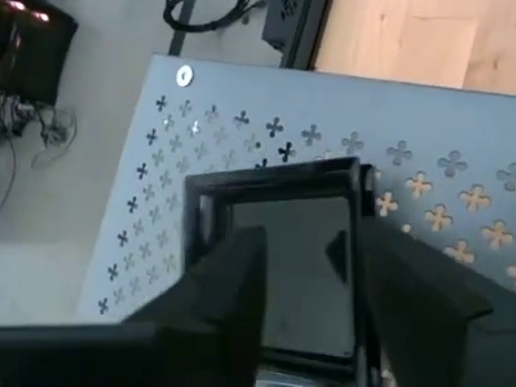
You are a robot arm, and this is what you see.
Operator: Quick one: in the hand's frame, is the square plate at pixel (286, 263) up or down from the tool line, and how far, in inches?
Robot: down: 0.7
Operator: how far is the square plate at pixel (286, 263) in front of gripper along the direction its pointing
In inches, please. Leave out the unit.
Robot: 0.5
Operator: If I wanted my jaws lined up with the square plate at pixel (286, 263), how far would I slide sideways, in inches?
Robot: left: 0.2
